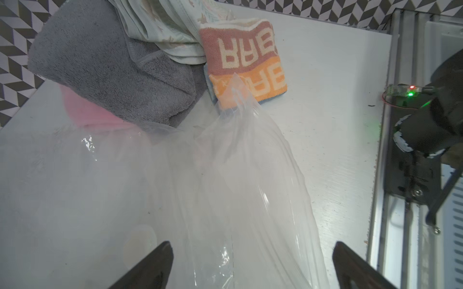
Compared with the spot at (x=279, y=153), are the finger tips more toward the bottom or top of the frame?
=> bottom
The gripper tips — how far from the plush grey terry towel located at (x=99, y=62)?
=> 29.4 centimeters
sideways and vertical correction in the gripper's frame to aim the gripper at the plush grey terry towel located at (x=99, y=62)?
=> left by 19.9 centimeters; up by 8.7 centimeters
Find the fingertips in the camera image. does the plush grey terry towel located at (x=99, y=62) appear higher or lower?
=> higher
